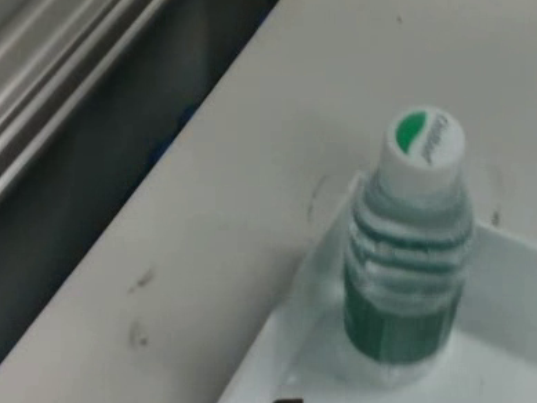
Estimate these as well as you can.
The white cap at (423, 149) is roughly 3.3 centimeters across.
